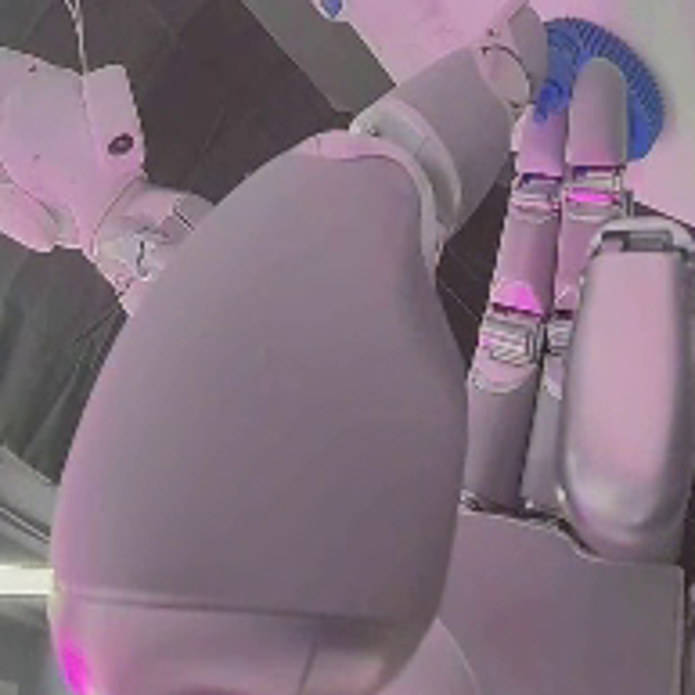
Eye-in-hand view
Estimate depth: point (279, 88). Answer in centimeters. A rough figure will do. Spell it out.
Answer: One hundred thirty-five centimetres.
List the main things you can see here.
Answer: Robot hand, ridged blue round object, other pale robot parts, dark floor
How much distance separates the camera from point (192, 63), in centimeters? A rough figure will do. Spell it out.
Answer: One hundred twenty-one centimetres.
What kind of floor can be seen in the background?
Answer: The floor in the background is dark grey.
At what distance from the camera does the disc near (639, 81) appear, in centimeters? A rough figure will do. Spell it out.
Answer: Thirteen centimetres.
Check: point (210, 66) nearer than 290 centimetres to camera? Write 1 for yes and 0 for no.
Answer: 1
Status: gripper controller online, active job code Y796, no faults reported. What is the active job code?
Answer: Y796
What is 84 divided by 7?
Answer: 12
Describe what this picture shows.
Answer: A close view of a pale robotic hand with jointed fingers reaching to a ridged blue round object, with other robot parts and a dark floor behind.
